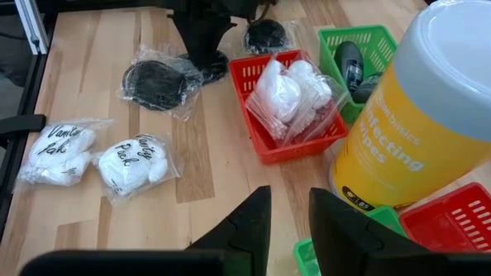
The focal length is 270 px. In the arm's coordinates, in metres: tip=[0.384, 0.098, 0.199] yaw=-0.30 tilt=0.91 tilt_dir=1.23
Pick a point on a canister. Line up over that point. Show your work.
Canister: at (437, 115)
Spot straight below the gripper: (265, 270)
Offset right in the image ≈ 0.099 m
Offset up in the image ≈ 0.063 m
Image right, in the arm's axes = (cos(yaw), sin(yaw)) = (cos(-0.30), sin(-0.30)) = (0.955, -0.296)
Image up, in the arm's axes = (-sin(yaw), cos(yaw)) = (0.296, 0.955)
Move = offset right × image right + offset up × image up = 0.099 × (0.955, -0.296) + 0.063 × (0.296, 0.955) = (0.113, 0.031) m
New position = tip + move = (0.384, 0.098) + (0.113, 0.031) = (0.497, 0.129) m
Distance to move = √(0.113² + 0.031²) = 0.117 m
Lined up before moving (within 0.02 m)? 0.117 ≥ 0.02, so no
